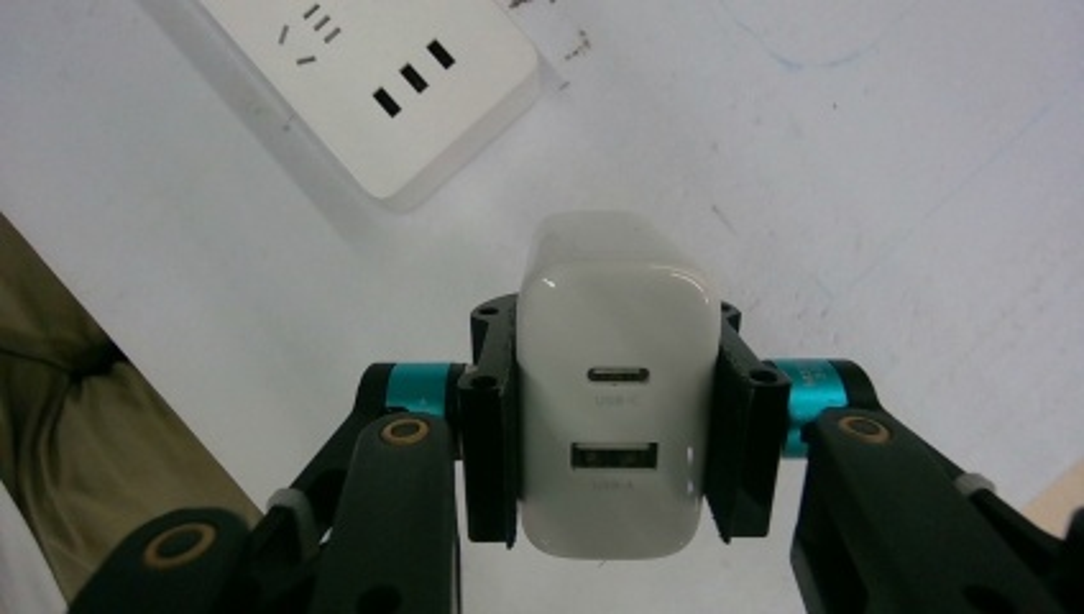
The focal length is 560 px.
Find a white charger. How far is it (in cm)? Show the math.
Pixel: (619, 321)
Endpoints: (522, 386), (712, 386)
Size in pixels = 712 - 522 = 190 px
Physical size ≈ 2.9 cm
Distance from the camera = focal length · physical size / size in pixels = 560 · 2.9 / 190 = 8.5 cm
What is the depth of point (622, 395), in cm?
8.5
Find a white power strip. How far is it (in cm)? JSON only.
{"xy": [405, 75], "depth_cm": 21.3}
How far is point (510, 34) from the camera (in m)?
0.21
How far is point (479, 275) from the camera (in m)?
0.24
